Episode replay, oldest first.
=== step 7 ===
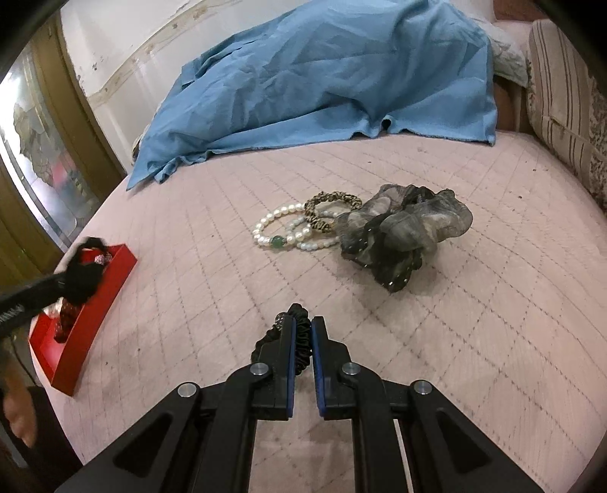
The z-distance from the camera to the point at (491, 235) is 162 millimeters.
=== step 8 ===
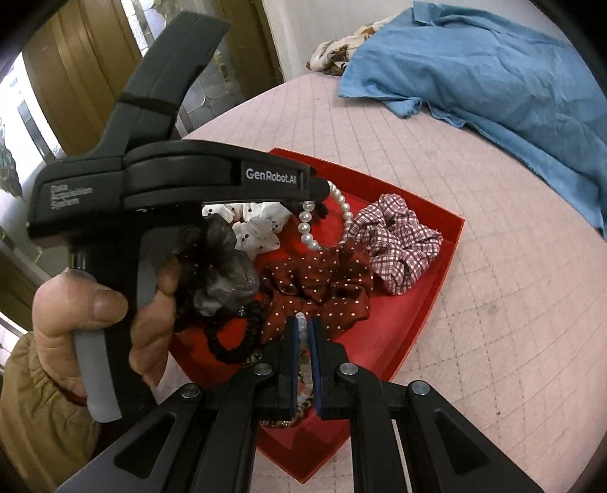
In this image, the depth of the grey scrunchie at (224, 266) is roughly 160 millimeters.
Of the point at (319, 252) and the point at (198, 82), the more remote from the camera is the point at (198, 82).
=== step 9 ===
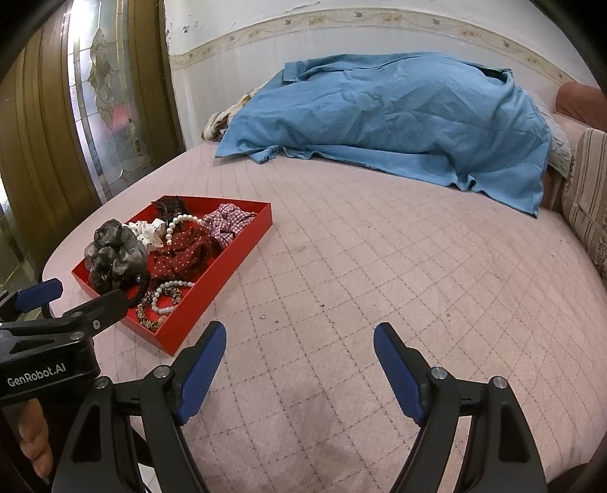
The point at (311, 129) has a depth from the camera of 548 millimeters.
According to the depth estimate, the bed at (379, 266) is 263 millimeters from the camera.
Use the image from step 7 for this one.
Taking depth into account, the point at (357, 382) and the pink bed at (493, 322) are 129 millimeters apart.
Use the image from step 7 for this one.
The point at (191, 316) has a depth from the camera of 196 millimeters.
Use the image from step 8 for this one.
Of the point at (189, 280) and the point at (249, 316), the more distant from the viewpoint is the point at (249, 316).
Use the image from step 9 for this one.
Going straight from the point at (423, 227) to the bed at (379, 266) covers 125 millimeters.
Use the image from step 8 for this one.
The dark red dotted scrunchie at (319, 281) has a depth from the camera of 154 millimeters.
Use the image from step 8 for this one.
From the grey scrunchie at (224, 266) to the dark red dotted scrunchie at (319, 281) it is 67 millimeters.
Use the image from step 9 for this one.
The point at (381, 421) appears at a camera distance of 133 millimeters.
